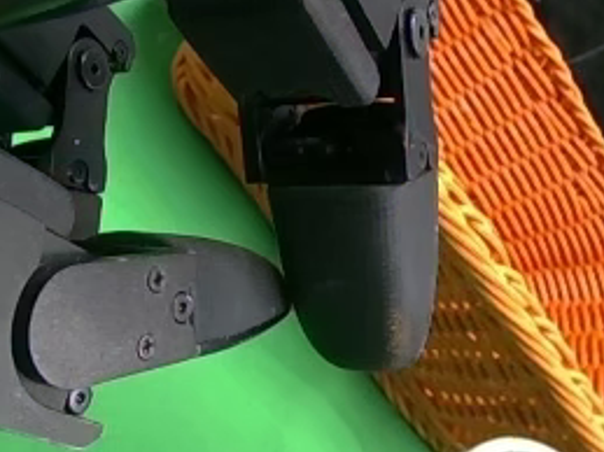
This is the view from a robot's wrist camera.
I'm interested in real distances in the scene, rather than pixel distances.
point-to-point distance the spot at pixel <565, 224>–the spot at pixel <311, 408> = 205 millimetres
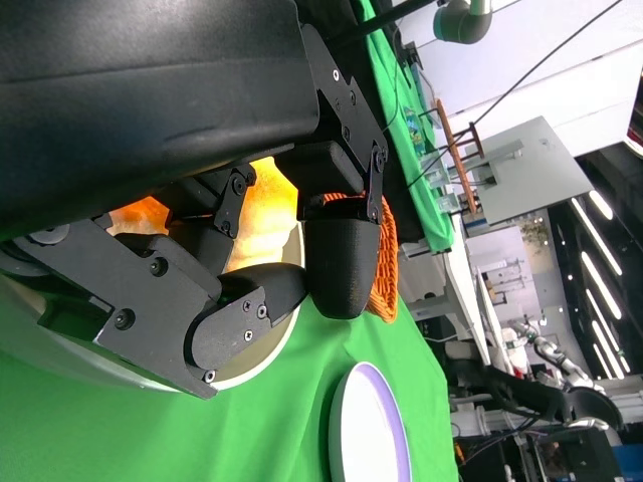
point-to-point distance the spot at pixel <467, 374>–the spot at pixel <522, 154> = 1113 millimetres
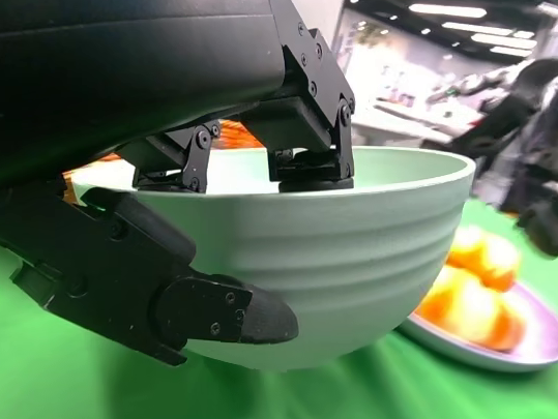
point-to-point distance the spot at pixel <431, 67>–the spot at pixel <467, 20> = 659 millimetres
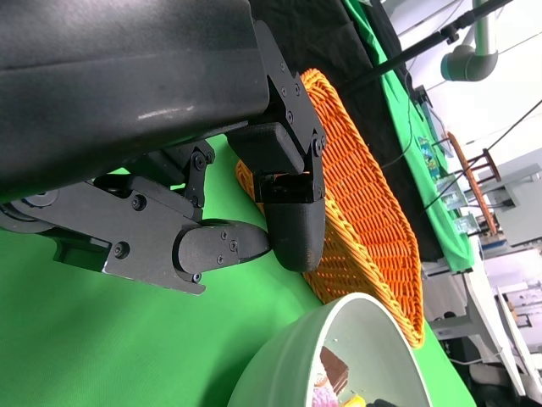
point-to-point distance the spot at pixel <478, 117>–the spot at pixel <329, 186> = 1764 millimetres
